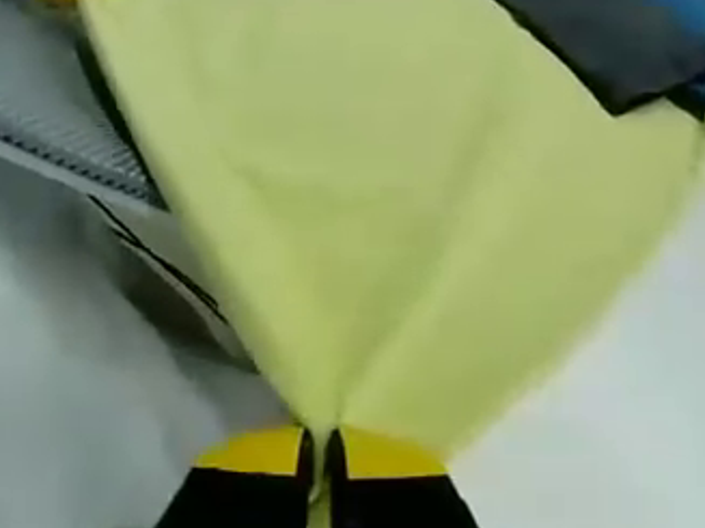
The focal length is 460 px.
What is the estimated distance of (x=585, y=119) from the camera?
162mm

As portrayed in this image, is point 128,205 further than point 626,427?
Yes

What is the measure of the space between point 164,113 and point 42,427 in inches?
5.62

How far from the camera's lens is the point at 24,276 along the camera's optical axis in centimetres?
17.6

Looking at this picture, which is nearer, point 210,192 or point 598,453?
point 598,453

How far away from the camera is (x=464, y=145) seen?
0.524 ft

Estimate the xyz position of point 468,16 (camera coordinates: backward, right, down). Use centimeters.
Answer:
(-19.2, 5.9, -11.8)

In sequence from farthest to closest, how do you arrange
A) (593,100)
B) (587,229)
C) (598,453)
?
(593,100), (587,229), (598,453)

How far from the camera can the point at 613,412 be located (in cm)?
12.4

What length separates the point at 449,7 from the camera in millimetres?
196

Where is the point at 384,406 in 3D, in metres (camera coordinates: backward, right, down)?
(-0.123, 0.009, 0.040)

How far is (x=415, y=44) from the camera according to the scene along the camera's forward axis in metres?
0.19

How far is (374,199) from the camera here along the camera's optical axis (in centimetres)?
15.3

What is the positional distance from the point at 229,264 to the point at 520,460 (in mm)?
109

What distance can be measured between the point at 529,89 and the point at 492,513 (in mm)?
157

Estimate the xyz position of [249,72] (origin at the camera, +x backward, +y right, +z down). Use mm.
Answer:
(-186, -45, -85)

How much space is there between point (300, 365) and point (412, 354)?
32 mm

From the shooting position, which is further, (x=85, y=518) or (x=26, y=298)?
(x=26, y=298)

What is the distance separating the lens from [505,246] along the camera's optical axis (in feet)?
0.46

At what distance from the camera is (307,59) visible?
18.7 cm

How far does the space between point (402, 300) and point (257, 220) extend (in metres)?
0.06

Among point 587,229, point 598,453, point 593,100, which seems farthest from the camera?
point 593,100

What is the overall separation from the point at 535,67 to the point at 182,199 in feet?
0.51
